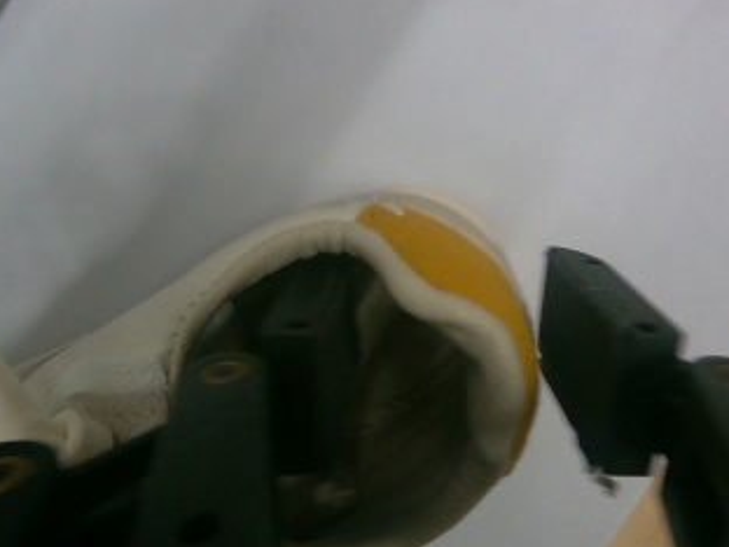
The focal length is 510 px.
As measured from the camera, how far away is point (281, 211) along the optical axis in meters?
0.136

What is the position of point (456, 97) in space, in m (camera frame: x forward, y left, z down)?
(0.134, -0.025, -0.047)

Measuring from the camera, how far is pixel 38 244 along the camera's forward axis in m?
0.137

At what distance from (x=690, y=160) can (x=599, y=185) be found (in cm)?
2.8

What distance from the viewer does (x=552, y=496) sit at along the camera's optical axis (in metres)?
0.145

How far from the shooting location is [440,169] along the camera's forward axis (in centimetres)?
13.5

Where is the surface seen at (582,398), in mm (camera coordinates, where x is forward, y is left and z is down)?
(82, -36, 21)

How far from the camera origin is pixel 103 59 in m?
0.133

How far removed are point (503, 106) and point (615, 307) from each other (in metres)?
0.076

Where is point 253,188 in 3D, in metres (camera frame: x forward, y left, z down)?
(0.136, 0.029, -0.022)

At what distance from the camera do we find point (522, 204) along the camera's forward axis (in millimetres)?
136

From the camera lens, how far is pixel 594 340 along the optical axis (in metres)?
0.078

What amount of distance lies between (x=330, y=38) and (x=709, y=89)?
10.5cm

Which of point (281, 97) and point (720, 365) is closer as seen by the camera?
point (720, 365)

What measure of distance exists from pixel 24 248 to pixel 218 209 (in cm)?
5.0

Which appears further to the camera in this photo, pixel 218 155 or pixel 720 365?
pixel 218 155

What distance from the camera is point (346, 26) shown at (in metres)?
0.132

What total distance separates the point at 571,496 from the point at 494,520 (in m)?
0.024

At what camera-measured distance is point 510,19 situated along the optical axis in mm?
132

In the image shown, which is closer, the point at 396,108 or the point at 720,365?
the point at 720,365
